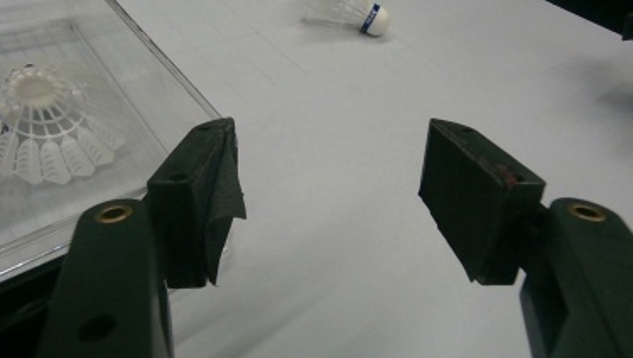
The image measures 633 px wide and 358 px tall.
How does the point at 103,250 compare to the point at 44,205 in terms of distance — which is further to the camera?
the point at 44,205

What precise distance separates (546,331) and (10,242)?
20.7 centimetres

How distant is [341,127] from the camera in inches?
10.19

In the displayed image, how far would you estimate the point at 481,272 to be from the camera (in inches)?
3.39

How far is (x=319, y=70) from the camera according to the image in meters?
0.301

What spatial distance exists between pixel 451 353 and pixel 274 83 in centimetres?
21.0

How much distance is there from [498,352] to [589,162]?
18.7 cm

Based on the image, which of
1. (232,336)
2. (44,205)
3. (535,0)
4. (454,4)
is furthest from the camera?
(535,0)

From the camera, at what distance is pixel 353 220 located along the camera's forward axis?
0.209m

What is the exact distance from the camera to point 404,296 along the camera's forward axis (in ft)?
0.606

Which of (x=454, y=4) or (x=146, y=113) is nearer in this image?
(x=146, y=113)

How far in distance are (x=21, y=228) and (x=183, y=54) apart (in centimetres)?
16.9

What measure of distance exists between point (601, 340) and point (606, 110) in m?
0.369

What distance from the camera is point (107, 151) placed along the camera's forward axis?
203 millimetres

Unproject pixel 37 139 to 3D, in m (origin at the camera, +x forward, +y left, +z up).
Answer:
(0.197, 0.152, 0.022)

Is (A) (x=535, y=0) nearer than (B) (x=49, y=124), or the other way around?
(B) (x=49, y=124)

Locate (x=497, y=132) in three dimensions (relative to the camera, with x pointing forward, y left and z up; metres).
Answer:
(0.286, -0.141, 0.036)

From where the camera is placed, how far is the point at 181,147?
0.092 m

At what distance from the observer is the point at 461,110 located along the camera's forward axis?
0.297 meters

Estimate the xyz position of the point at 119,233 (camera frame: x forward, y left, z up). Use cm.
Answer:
(6.8, 3.7, -1.0)

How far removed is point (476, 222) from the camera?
0.087m

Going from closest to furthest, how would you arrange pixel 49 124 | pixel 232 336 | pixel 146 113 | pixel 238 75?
pixel 232 336, pixel 49 124, pixel 146 113, pixel 238 75

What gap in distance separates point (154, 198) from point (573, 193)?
27.7 cm
